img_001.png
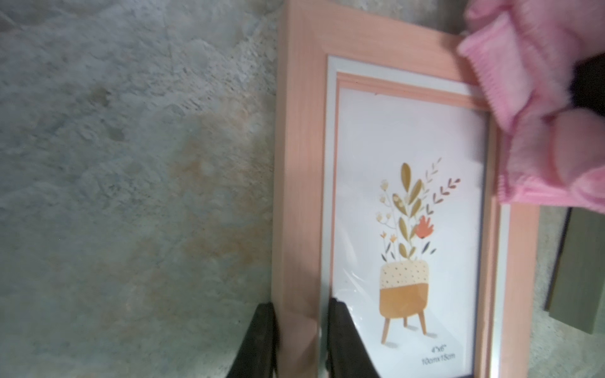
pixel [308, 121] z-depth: 8.1 cm
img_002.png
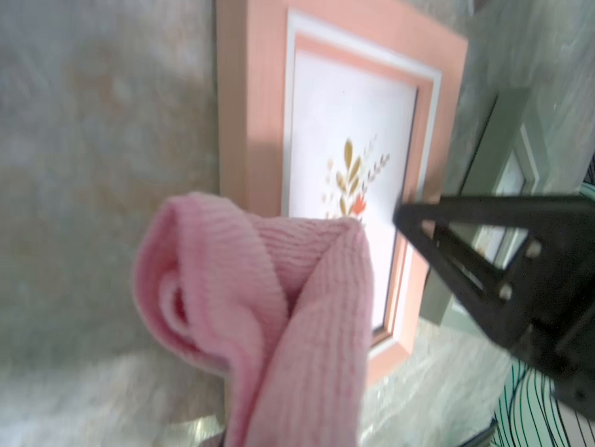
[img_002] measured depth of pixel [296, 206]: 11.4 cm
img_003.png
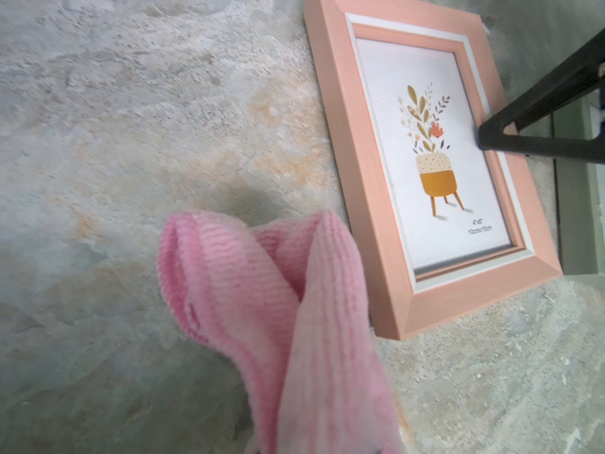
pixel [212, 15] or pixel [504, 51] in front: Pixel [212, 15]
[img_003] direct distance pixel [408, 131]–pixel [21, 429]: 21.8 cm
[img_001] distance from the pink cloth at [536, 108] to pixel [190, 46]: 15.4 cm
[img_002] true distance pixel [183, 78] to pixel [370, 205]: 10.7 cm
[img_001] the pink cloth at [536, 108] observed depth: 9.8 cm
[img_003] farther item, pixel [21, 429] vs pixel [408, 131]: Pixel [408, 131]
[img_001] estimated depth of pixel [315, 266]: 8.3 cm
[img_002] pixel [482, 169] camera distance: 23.4 cm
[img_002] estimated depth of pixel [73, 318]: 8.0 cm
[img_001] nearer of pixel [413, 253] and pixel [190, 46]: Pixel [190, 46]
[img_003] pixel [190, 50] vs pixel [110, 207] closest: Pixel [110, 207]
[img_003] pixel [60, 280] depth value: 10.7 cm
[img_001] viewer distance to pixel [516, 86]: 9.5 cm
